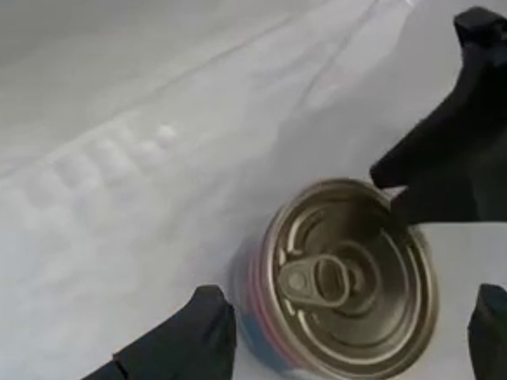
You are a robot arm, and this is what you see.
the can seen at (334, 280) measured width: 8.1 cm.
